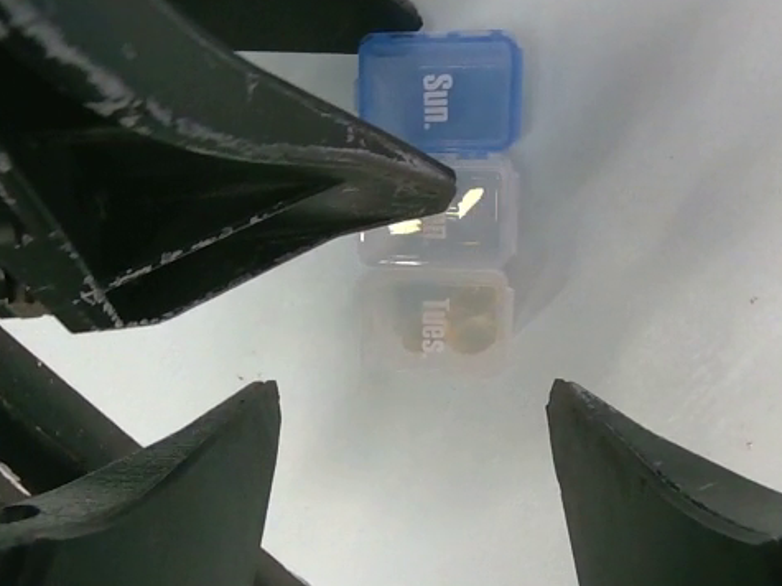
- 7 cm: is the blue cap at (445, 91) wider than that? Write 1 for yes and 0 for no.
= 0
- Roughly how long would you say the blue cap at (445, 91) is? I need it in cm. Leave out the unit.
= 4.1
- what depth is the blue cap at (445, 91) at
I need it in cm. Leave out the unit.
= 16.0
